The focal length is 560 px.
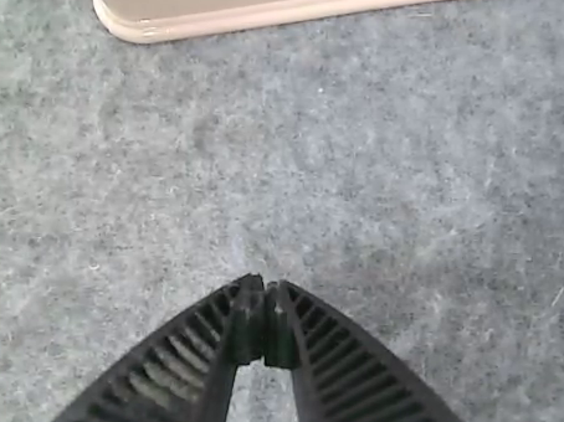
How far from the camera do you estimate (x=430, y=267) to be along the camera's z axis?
15.4 centimetres

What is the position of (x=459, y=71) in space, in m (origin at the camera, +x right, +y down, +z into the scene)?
(0.054, -0.043, 0.168)

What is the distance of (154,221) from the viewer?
16.9 cm

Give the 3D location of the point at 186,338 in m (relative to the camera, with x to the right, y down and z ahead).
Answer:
(-0.018, 0.024, 0.107)

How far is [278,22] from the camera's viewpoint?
18.0 cm

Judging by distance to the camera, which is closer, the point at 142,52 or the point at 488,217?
the point at 488,217

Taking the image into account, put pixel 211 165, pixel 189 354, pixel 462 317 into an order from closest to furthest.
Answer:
pixel 189 354 → pixel 462 317 → pixel 211 165

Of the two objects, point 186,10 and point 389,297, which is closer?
point 389,297

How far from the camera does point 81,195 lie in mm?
174

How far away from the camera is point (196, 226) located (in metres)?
0.167

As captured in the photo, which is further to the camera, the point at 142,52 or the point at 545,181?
the point at 142,52

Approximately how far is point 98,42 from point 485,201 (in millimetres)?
133

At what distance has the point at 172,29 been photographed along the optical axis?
7.14 inches

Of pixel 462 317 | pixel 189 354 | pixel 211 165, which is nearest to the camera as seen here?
pixel 189 354

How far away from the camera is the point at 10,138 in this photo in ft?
0.598

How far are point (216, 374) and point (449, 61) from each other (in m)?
0.120

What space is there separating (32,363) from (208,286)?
5.3 centimetres

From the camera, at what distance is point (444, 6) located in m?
0.175

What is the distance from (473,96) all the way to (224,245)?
0.087 m

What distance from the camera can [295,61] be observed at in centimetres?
17.7

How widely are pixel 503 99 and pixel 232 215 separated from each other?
8.8cm

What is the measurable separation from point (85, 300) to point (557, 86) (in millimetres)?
152

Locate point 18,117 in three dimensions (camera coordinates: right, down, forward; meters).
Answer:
(-0.084, -0.030, 0.184)
